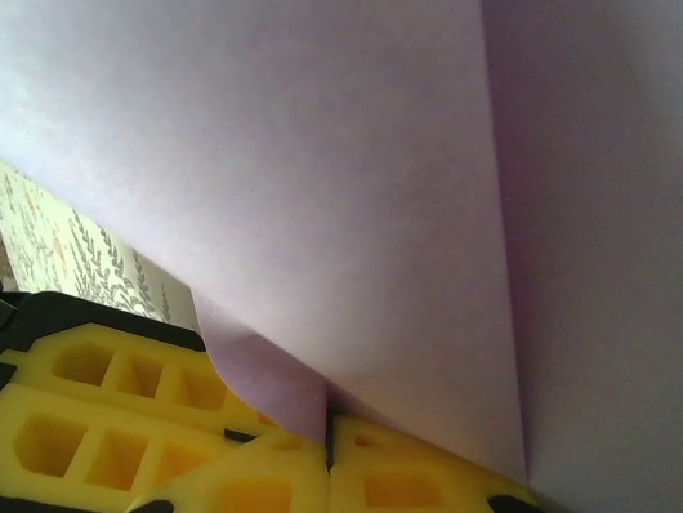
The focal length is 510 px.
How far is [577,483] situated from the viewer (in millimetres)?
58

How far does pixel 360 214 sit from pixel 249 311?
0.082ft

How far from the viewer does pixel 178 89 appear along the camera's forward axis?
0.194 ft

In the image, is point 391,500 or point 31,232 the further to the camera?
point 31,232

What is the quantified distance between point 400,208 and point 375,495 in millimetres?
39

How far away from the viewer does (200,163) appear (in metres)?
0.06

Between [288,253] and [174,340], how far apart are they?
0.182 feet

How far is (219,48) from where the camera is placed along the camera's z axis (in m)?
0.06

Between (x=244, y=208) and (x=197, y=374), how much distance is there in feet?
0.18

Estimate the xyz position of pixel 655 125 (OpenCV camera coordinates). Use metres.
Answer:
(0.025, -0.010, 0.040)

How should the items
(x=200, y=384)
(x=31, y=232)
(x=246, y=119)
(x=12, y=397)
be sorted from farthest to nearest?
(x=31, y=232)
(x=200, y=384)
(x=12, y=397)
(x=246, y=119)

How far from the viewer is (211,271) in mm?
73

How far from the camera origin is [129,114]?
62mm

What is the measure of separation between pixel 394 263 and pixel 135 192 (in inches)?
1.44

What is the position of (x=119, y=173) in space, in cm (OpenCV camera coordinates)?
(-3.0, -1.1, 6.7)

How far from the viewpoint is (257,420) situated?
102 mm

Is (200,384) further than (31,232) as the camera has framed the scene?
No

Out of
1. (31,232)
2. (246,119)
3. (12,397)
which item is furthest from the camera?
(31,232)

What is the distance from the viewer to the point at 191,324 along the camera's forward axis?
0.475ft

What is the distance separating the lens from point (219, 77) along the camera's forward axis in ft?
0.19

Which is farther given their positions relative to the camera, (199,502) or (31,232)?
(31,232)

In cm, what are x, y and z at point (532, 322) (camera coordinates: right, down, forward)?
(2.1, 0.7, 5.5)
